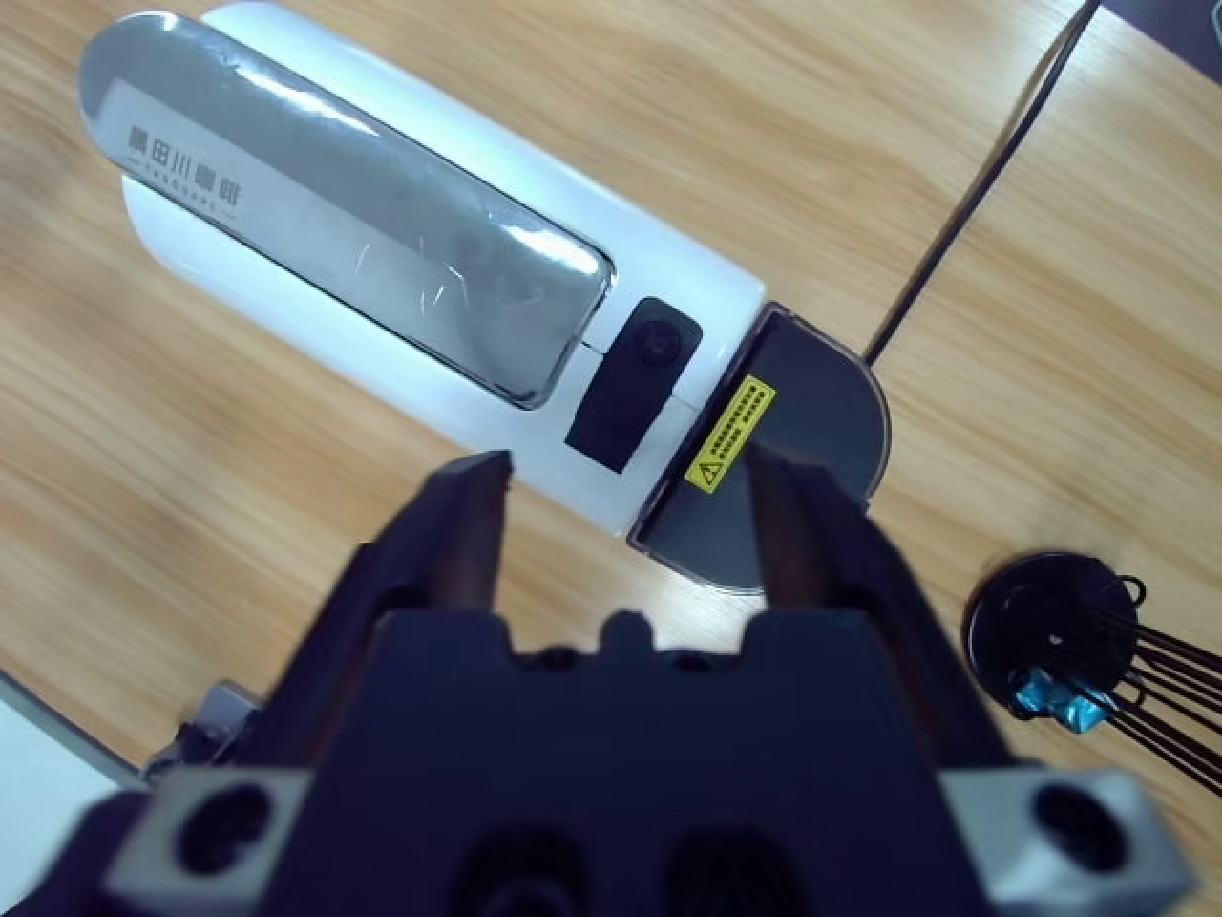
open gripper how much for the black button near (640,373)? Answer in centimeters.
2.1 cm
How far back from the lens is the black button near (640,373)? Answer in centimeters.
15.9 cm
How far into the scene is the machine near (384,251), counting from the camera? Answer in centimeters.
16.1 cm
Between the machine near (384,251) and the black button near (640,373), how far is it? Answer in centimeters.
8.1 cm
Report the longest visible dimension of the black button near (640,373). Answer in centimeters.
4.7 cm
